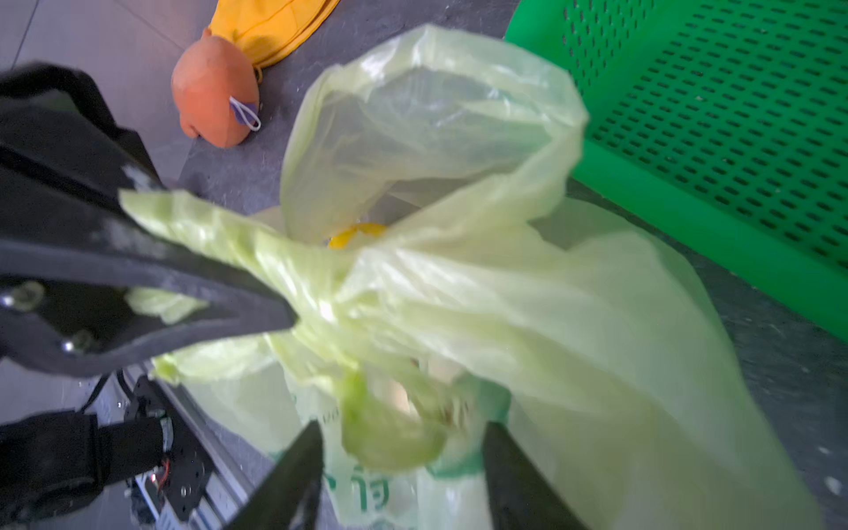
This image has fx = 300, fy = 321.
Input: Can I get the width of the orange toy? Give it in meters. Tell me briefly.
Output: Edge to edge, the orange toy spans 0.10 metres.
